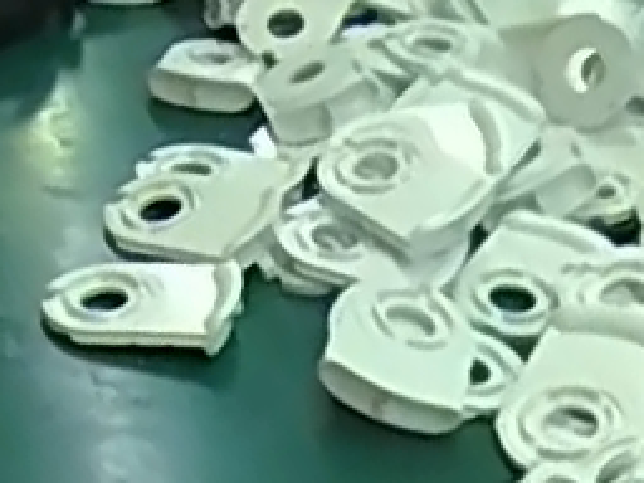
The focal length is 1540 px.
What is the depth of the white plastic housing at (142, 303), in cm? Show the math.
Opposite edges: (40, 306), (242, 308)
Real size ≈ 8.7 cm
Apparent size = √((242 - 40)² + (308 - 306)²) = 202 px
Depth = focal length × real size / apparent size = 1540 × 8.7 / 202 = 66.3 cm
